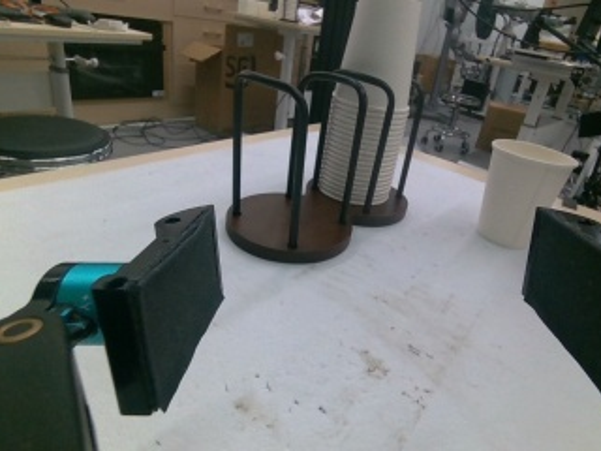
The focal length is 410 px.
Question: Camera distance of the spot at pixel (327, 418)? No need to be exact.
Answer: Roughly 0.20 metres.

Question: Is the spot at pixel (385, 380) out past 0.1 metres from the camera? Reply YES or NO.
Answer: YES.

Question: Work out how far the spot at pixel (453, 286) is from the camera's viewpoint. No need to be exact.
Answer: Roughly 0.31 metres.

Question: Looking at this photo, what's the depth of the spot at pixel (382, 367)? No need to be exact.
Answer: Roughly 0.23 metres.

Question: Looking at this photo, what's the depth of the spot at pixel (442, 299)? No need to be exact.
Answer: Roughly 0.29 metres.

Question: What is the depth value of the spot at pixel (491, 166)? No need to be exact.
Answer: Roughly 0.38 metres.

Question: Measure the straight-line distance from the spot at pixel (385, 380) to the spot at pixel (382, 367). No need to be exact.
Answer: Roughly 0.01 metres.

